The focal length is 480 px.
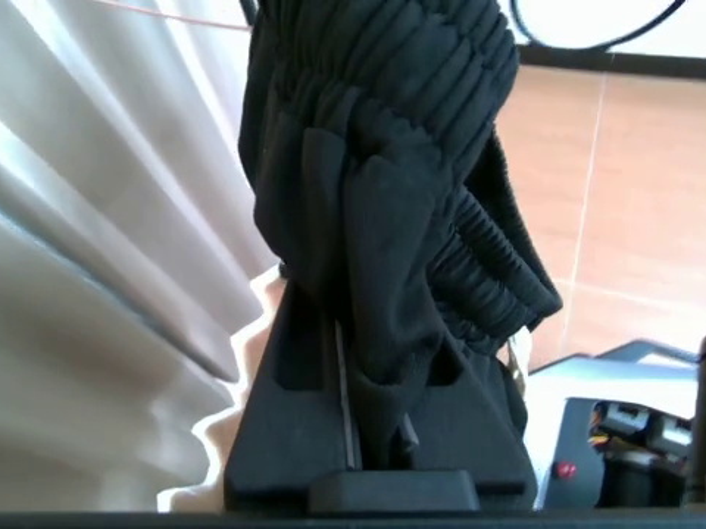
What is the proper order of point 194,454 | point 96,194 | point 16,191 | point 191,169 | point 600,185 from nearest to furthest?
point 16,191 < point 96,194 < point 191,169 < point 194,454 < point 600,185

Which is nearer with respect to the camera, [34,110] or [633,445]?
[34,110]

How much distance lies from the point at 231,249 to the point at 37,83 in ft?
1.988

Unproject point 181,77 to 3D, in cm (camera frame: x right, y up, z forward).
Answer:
(-28.5, 31.2, 77.0)

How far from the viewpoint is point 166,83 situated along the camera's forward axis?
2.456ft

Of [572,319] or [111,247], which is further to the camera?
[572,319]

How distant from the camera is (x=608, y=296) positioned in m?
1.258

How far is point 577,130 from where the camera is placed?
153.2cm

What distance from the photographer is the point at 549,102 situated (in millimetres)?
1607

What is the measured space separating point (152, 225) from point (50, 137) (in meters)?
0.262

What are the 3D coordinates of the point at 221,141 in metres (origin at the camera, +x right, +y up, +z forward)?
(-0.263, 0.245, 0.933)

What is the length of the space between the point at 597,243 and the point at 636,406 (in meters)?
0.512

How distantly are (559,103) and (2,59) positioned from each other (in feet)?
5.091

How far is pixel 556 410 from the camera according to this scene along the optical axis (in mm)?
908

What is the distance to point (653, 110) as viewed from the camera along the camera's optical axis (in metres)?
1.520

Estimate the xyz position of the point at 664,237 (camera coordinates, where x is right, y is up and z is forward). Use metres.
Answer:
(0.807, 0.071, 1.312)

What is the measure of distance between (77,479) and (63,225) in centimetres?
47.0

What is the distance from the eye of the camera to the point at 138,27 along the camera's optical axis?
66.2 cm

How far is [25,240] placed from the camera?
0.576m

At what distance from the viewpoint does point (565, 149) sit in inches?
59.32

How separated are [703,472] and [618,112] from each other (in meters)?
1.418

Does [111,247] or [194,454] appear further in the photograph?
[194,454]

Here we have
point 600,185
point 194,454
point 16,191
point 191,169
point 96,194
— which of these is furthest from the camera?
point 600,185
